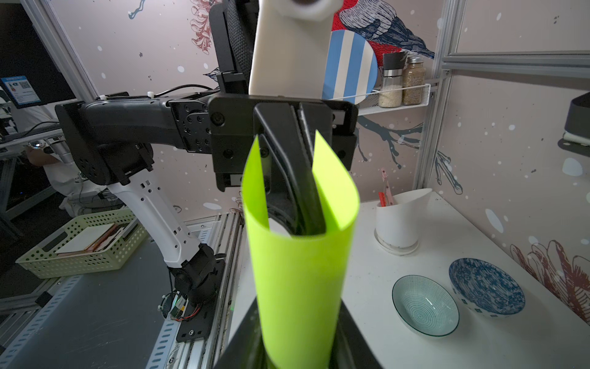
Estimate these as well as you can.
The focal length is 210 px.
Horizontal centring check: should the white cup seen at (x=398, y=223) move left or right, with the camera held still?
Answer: left
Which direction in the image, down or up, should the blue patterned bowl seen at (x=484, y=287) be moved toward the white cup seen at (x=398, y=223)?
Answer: up
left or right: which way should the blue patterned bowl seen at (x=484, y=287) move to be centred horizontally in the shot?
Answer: left
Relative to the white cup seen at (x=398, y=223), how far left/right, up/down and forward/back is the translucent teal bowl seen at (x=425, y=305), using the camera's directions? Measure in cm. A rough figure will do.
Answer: 1 centimetre to the right, 14 centimetres down and 9 centimetres back
